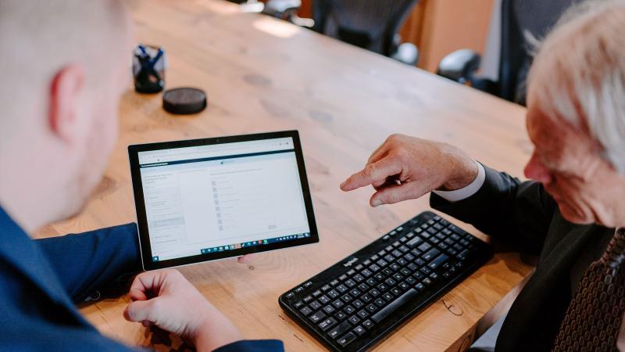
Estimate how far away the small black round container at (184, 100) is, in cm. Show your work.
Endpoints: (162, 100), (207, 100)
Physical size ≈ 11.8 cm
Size in pixels = 207 - 162 = 45 px
Focal length ≈ 570 px
Distance = focal length * physical size / size in pixels = 570 * 11.8 / 45 = 149.5 cm
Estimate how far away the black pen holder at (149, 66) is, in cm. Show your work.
Endpoints: (149, 44), (149, 94)
Physical size ≈ 13.6 cm
Size in pixels = 94 - 44 = 50 px
Distance = focal length * physical size / size in pixels = 570 * 13.6 / 50 = 155.0 cm
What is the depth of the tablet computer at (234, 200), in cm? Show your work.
Endpoints: (135, 208), (308, 186)
Physical size ≈ 29.3 cm
Size in pixels = sqrt((308 - 135)^2 + (208 - 186)^2) = 174 px
Distance = focal length * physical size / size in pixels = 570 * 29.3 / 174 = 96.0 cm
